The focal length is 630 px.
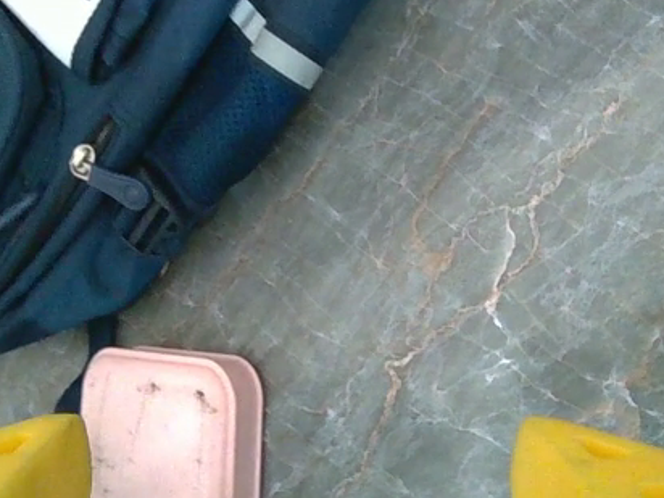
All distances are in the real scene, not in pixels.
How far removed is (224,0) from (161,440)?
0.614ft

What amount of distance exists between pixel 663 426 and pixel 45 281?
0.26 m

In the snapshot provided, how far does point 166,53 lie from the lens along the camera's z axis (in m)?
0.25

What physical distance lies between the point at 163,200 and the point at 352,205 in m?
0.08

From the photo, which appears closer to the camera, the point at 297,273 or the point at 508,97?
the point at 508,97

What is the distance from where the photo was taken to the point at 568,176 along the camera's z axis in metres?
0.24

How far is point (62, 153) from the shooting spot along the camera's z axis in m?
0.28

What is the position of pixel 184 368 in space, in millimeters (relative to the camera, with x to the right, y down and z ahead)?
(-64, 52, 274)

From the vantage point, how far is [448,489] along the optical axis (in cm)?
24.8

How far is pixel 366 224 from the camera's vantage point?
272mm

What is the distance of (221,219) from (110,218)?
5.3cm

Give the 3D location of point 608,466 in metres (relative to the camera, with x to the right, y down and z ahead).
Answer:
(0.033, 0.026, 0.078)

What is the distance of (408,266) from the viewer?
0.859 ft

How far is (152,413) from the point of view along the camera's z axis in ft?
0.91

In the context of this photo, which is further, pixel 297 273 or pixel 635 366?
pixel 297 273

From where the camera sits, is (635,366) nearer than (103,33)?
Yes

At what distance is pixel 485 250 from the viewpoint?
24.8 cm
